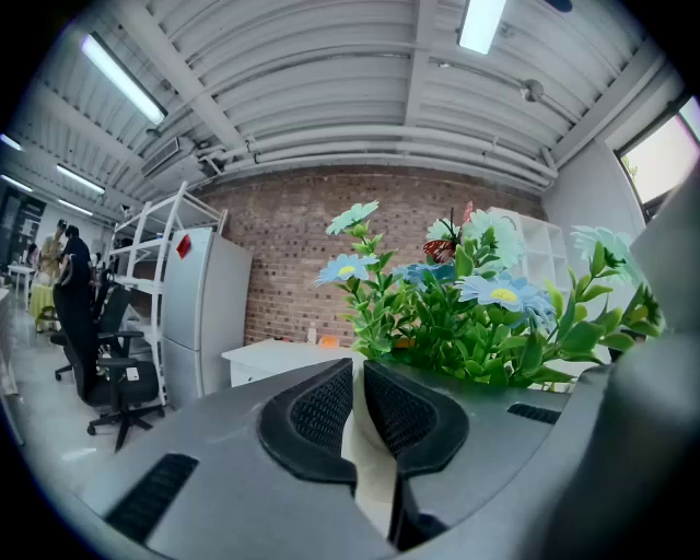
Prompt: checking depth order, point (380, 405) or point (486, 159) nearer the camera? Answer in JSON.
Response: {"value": "point (380, 405)"}

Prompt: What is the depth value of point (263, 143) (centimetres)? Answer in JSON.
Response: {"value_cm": 118.2}

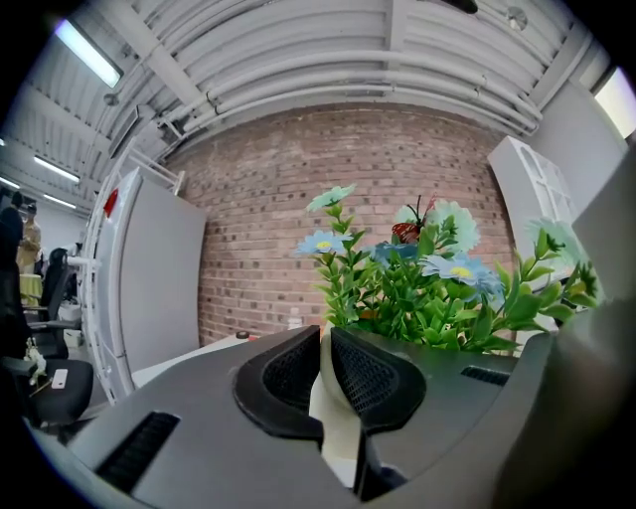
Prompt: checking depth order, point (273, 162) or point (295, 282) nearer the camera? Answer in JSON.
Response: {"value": "point (295, 282)"}

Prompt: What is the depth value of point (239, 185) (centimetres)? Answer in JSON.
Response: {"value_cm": 94.4}

